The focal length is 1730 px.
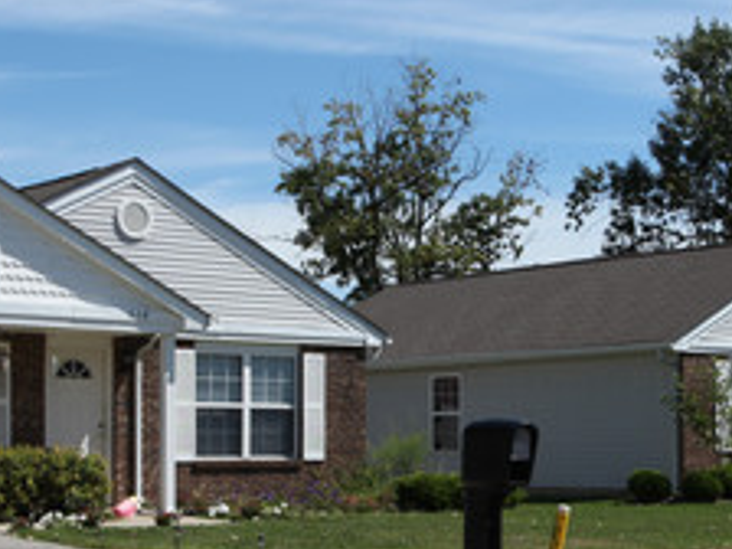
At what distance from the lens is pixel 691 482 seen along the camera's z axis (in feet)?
96.2

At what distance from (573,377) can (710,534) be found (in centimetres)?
1176

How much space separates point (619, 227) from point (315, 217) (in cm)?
1419

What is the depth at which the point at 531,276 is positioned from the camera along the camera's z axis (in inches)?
1540

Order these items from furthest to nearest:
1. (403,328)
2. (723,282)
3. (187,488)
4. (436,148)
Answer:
(436,148), (403,328), (723,282), (187,488)

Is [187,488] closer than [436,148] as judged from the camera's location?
Yes

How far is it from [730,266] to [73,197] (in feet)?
46.9

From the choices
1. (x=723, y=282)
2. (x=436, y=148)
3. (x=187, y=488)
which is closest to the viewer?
(x=187, y=488)

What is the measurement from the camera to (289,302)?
1071 inches

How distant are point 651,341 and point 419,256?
23347mm

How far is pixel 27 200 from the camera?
22.9 m

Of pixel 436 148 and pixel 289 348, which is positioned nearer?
pixel 289 348

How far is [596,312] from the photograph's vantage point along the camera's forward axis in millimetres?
34467

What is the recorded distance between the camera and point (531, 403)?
34744 mm

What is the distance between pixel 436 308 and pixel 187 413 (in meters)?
14.5

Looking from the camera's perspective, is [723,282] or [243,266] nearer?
[243,266]

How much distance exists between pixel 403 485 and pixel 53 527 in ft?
23.4

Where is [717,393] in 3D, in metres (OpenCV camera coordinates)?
(6.34, 2.15, 30.82)

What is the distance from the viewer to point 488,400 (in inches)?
1392

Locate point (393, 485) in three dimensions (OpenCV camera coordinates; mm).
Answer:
(447, 3335, 27270)

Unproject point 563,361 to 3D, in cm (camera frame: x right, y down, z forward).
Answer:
(391, 171, 3389)

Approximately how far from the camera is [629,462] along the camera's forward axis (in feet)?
106

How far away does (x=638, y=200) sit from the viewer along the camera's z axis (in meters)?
63.1
